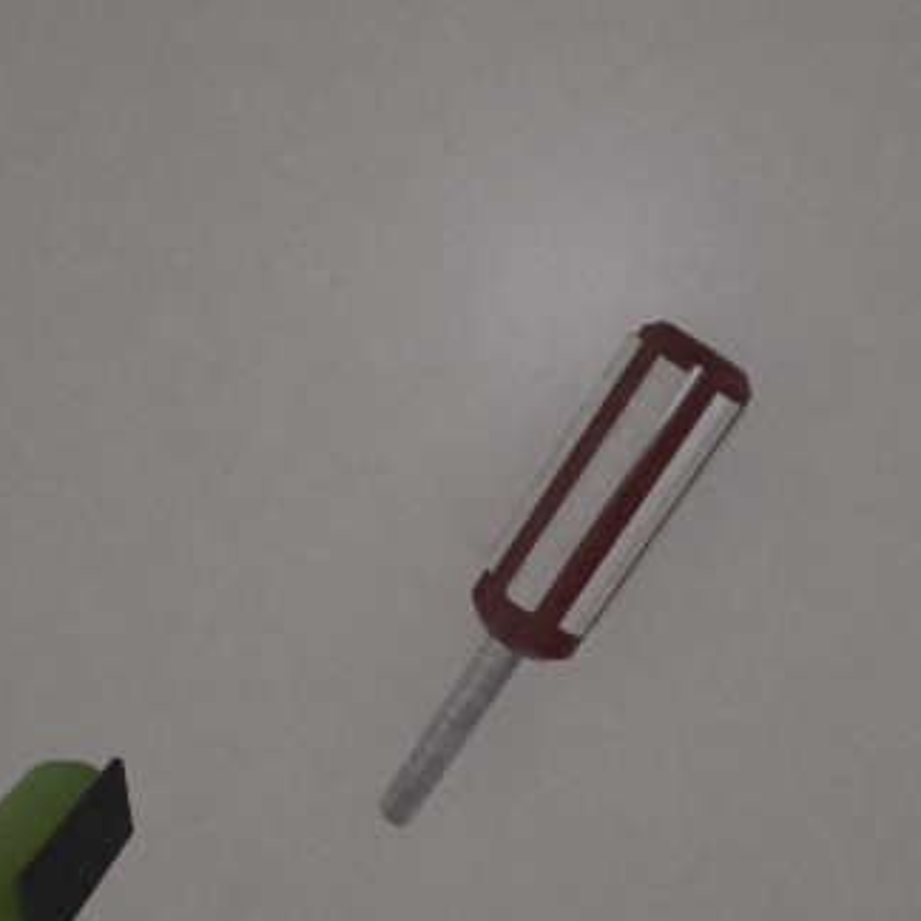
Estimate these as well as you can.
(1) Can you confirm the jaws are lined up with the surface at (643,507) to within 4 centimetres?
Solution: Yes.
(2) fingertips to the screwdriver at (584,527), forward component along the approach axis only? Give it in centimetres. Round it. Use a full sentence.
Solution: In the pointing direction, the distance still to close between the jaws and the screwdriver at (584,527) is 7 centimetres.
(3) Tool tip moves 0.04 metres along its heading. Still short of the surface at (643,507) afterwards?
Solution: Yes.
